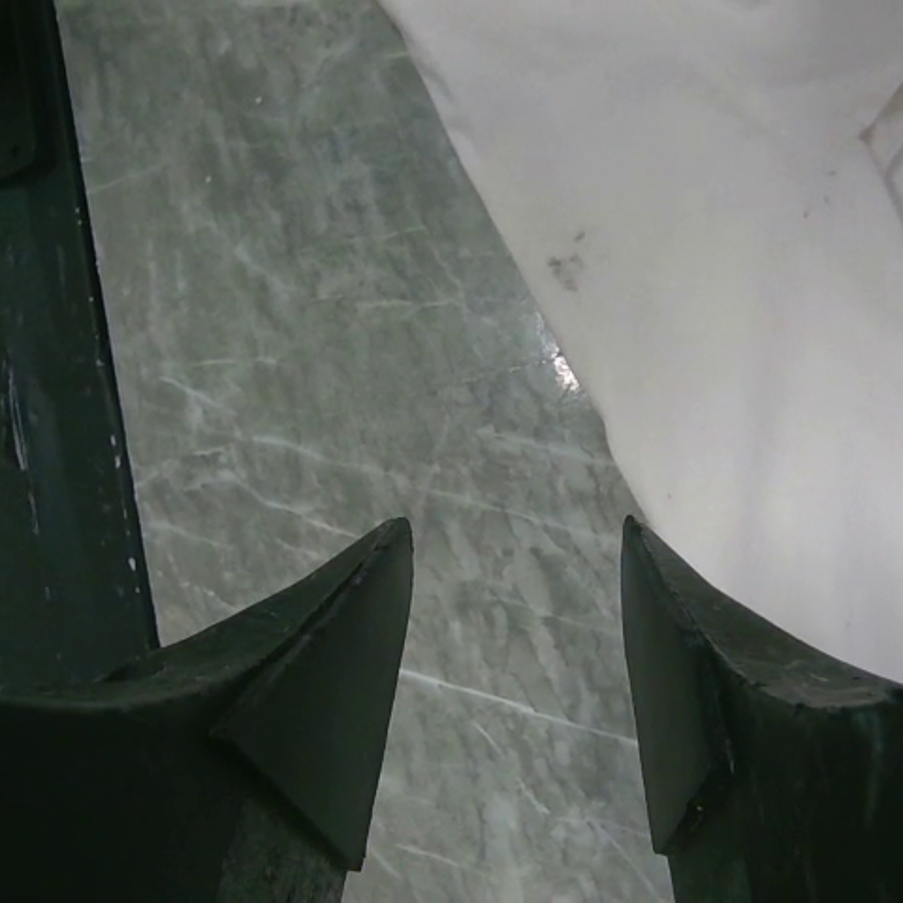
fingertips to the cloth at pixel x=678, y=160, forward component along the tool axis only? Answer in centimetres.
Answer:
15.8 cm from the fingertips.
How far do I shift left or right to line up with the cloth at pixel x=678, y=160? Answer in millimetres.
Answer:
Around 52 mm right.
